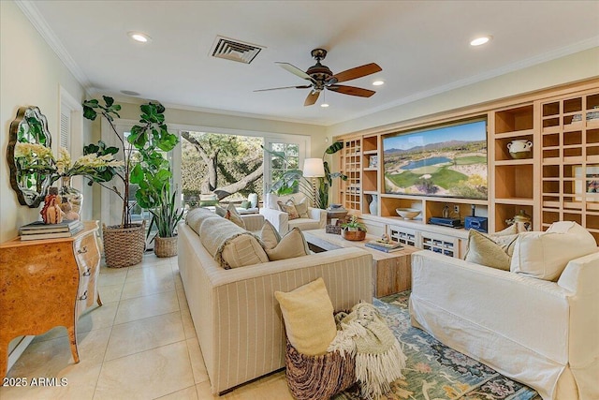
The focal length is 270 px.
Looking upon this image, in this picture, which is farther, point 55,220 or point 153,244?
point 153,244

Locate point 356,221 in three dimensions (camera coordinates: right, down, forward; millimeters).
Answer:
(755, 287, 3652)

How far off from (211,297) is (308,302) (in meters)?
0.55

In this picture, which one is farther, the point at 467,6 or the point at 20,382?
the point at 467,6

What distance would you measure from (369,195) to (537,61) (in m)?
3.20

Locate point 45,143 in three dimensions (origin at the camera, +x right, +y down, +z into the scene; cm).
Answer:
(-221, -49, 238)

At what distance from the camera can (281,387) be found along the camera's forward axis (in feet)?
5.42

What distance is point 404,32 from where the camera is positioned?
7.82 ft

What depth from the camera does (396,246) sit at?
3.10 meters

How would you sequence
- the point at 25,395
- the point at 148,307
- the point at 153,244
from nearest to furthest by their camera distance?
the point at 25,395 → the point at 148,307 → the point at 153,244

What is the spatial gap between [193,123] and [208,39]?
252 cm

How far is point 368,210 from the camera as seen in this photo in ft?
18.1

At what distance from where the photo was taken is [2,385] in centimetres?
165

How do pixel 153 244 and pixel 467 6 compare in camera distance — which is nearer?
pixel 467 6

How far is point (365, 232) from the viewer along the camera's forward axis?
3.46 metres

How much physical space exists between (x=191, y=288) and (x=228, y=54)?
7.49ft

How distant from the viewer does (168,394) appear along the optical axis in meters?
1.59

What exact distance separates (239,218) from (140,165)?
225 centimetres

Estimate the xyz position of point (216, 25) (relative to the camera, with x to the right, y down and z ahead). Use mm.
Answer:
(-693, -1457, 2293)

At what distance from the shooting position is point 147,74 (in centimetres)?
335

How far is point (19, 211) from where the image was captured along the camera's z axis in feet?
6.68

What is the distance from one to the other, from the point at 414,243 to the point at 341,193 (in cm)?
215

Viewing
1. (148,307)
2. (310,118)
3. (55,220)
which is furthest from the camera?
(310,118)
